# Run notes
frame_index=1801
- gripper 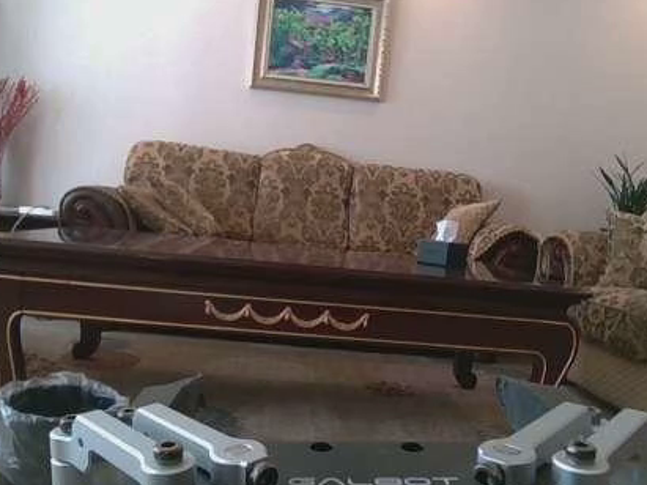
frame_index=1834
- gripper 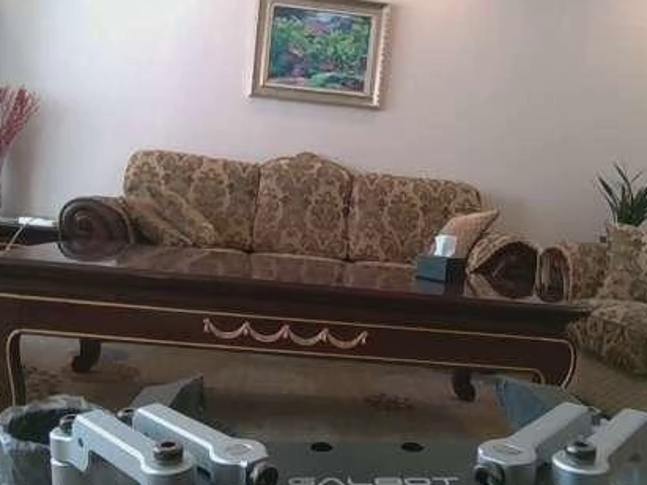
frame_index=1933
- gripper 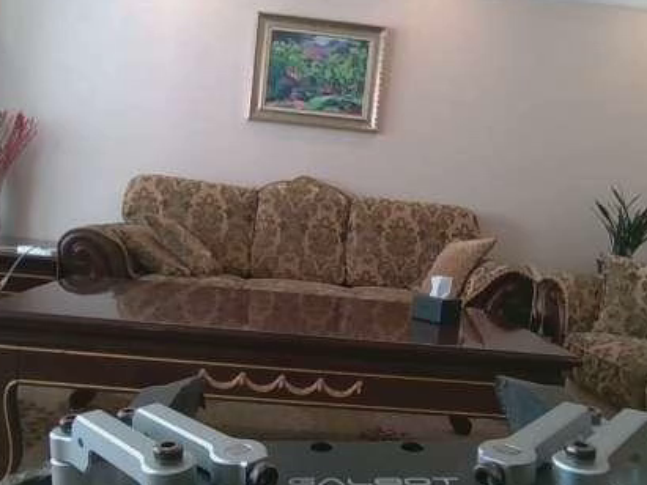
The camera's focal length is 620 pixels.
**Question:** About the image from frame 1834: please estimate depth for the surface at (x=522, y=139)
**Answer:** ~3.86 meters

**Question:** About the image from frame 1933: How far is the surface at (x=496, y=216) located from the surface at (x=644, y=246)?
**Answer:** ~1.01 meters

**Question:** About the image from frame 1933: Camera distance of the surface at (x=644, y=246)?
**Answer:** ~3.97 meters

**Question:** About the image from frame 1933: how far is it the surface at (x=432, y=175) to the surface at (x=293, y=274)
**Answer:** ~1.10 meters

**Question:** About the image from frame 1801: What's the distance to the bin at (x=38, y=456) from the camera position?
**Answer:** ~1.06 meters

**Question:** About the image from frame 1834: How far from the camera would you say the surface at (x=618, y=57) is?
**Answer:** ~3.88 meters

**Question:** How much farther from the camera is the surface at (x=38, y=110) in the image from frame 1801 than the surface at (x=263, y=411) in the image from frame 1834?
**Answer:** 1.57 meters

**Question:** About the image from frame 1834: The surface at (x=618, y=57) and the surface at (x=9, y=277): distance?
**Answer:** ~3.73 meters

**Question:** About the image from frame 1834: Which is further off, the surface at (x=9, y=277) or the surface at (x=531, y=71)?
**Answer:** the surface at (x=531, y=71)

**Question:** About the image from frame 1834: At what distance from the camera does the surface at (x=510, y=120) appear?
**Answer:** ~3.85 meters

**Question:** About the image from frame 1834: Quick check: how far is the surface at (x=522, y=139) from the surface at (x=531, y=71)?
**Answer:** ~0.42 meters

